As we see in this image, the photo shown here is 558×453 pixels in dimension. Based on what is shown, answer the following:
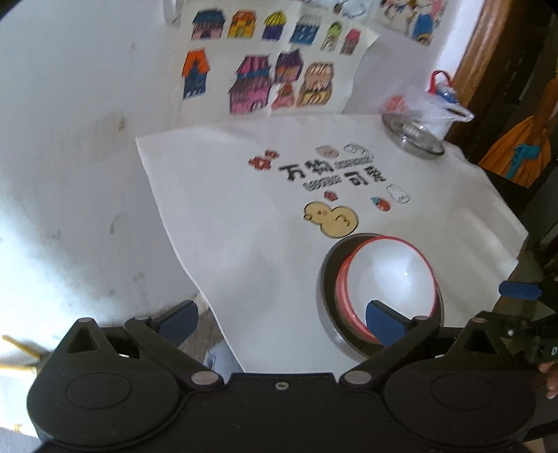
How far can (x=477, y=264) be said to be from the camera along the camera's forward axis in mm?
325

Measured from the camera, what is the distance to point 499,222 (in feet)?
1.402

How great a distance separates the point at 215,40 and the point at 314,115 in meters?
0.269

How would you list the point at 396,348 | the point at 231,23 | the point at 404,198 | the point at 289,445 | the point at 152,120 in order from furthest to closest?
1. the point at 404,198
2. the point at 152,120
3. the point at 231,23
4. the point at 396,348
5. the point at 289,445

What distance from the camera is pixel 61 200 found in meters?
0.323

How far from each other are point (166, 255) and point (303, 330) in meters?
0.490

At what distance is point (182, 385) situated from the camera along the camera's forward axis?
55mm

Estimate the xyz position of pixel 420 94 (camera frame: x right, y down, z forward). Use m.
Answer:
(0.340, -0.360, 0.501)

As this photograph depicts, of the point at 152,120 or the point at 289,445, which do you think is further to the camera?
the point at 152,120

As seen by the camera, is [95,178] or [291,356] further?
[95,178]

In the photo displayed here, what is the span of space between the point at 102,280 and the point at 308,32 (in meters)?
0.691

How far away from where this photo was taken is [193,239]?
25.5 centimetres

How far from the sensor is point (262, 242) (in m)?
0.270

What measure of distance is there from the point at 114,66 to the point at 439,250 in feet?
1.698

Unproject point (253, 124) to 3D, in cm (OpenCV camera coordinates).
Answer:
(-4.9, -20.1, 41.8)

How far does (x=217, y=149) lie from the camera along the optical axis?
1.159ft

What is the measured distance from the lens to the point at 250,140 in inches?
15.16

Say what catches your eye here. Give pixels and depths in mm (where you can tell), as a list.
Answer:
- glass dish (411,134)
- larger dark bowl (327,279): 199 mm
- plastic bag (443,107): 469 mm
